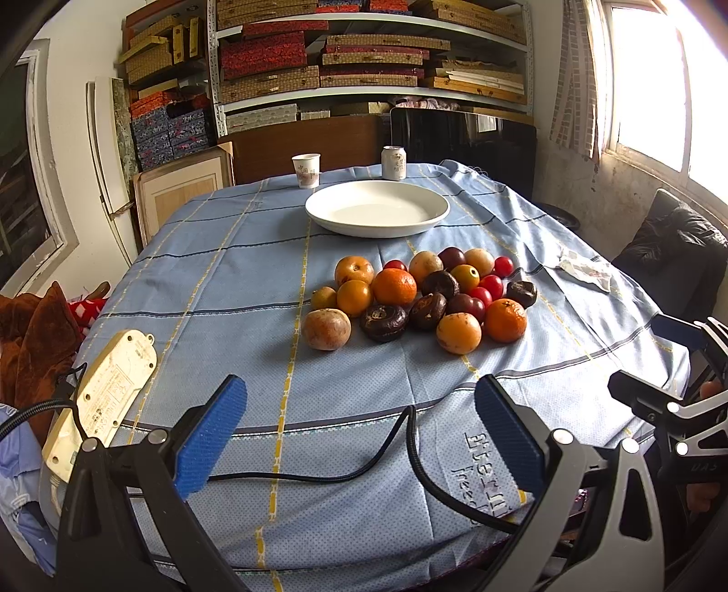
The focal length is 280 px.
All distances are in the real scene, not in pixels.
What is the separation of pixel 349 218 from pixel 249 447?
1.360ft

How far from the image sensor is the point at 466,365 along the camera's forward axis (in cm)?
23.2

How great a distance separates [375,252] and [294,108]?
1.339m

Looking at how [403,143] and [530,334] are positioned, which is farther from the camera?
[403,143]

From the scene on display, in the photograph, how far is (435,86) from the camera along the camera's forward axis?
3.816ft

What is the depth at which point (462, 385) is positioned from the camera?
0.655 feet

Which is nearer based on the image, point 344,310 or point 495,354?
point 495,354

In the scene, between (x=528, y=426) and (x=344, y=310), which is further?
(x=344, y=310)

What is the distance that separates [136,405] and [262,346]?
156 mm

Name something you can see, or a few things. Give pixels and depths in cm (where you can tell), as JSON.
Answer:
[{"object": "worktop", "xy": [218, 283], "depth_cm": 35.9}, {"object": "bare plate", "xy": [377, 210], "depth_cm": 52.3}, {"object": "cable", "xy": [319, 479]}]

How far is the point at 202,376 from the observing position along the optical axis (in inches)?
9.21

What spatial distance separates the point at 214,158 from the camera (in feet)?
3.965

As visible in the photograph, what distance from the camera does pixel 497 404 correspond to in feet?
0.282

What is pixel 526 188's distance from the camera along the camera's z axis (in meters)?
1.481

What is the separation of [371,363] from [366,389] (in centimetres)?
3.2

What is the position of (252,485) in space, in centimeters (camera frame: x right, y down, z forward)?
(-7.2, 12.4, 14.7)

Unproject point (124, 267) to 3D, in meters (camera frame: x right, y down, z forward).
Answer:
(-1.364, -0.192, 1.188)

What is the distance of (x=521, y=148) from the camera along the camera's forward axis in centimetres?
133.7
